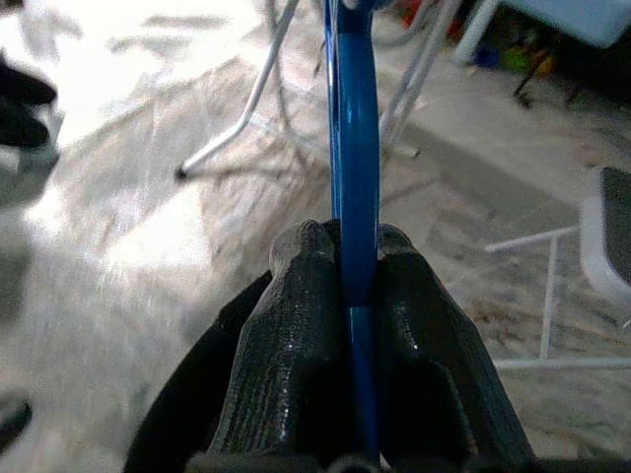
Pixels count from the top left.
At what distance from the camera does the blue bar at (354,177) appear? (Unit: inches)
3
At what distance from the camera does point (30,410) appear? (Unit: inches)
26
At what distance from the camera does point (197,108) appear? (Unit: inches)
48
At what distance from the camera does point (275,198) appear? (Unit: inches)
42
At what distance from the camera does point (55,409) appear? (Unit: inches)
27
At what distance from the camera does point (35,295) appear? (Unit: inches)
31
